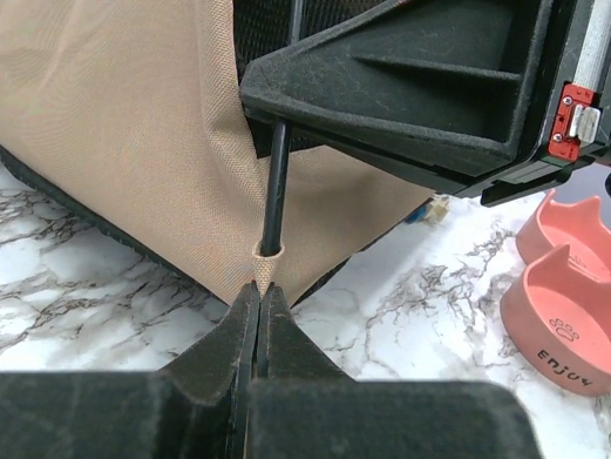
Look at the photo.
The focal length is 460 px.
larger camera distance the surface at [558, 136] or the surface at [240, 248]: surface at [240, 248]
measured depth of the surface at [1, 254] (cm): 30.3
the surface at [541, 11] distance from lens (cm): 13.0
